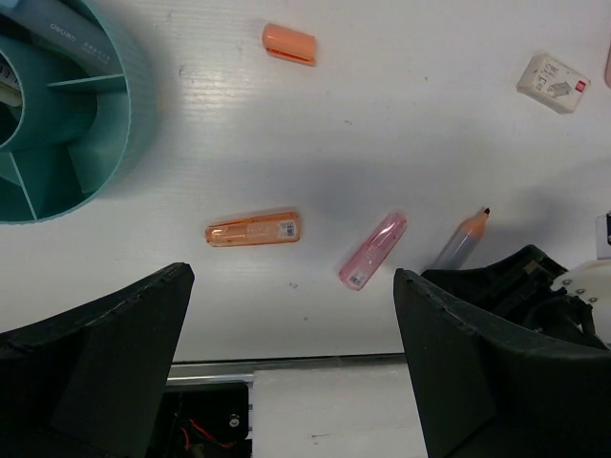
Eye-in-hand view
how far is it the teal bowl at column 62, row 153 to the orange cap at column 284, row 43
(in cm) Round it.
18 cm
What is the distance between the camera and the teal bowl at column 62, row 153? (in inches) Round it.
11 in
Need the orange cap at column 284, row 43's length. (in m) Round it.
0.04 m
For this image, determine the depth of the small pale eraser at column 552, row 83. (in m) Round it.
0.33 m
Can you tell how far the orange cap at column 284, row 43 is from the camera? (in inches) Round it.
11 in
